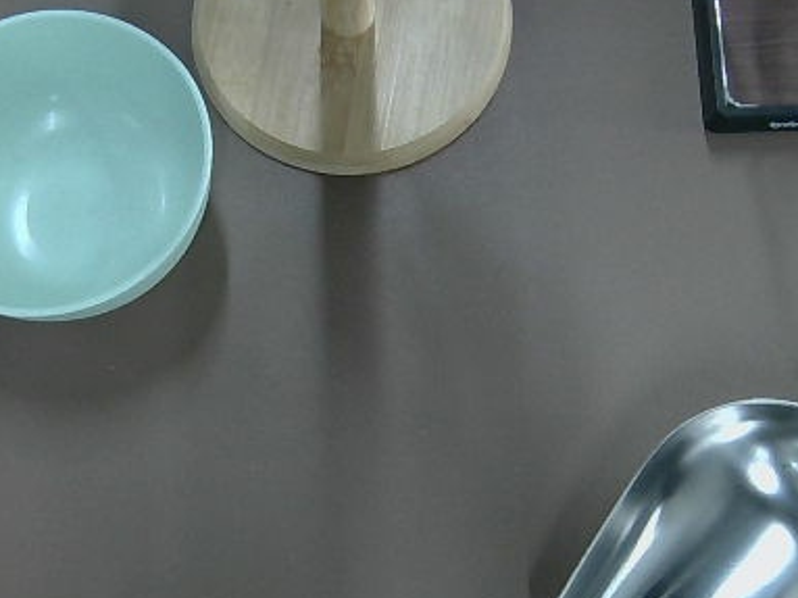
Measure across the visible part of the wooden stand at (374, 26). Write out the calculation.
Real span ≈ 14.6 cm
Edge pixels: (194, 26), (509, 26)
Span in pixels = 509 - 194 = 315 px
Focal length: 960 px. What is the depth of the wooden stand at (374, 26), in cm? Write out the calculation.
Distance from the camera = focal length × real span / span in pixels = 960 × 14.6 / 315 = 44.5 cm
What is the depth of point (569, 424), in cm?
41.2
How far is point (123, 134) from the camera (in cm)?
42.8
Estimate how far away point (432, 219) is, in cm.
43.5
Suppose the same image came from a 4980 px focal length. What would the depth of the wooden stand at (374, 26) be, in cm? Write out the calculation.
Distance from the camera = focal length × real span / span in pixels = 4980 × 14.6 / 315 = 230.8 cm
